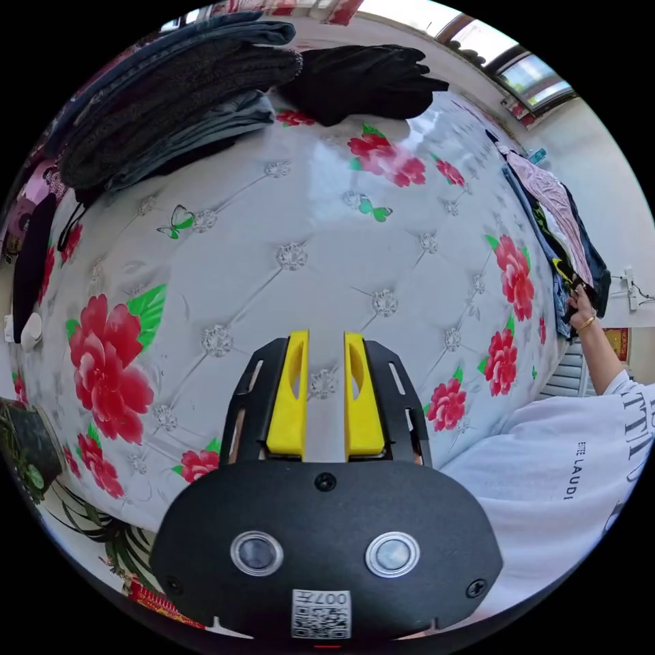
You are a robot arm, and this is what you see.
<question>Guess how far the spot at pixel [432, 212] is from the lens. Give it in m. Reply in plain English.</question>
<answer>Roughly 0.251 m from the viewpoint.</answer>
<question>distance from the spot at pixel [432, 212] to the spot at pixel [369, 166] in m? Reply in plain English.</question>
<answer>They're about 0.128 m apart.</answer>
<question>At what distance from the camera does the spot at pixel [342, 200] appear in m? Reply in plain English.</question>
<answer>Approximately 0.227 m.</answer>
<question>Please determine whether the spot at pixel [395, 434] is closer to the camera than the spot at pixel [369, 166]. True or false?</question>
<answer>true</answer>
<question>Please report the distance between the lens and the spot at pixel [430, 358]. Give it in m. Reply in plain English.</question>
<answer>About 0.229 m.</answer>
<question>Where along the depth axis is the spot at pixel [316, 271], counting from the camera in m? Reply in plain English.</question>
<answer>That's 0.212 m.</answer>
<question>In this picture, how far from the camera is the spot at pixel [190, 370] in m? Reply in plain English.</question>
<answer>The camera is 0.177 m from the spot at pixel [190, 370].</answer>
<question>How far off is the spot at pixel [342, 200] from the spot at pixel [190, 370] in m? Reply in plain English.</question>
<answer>About 0.283 m apart.</answer>
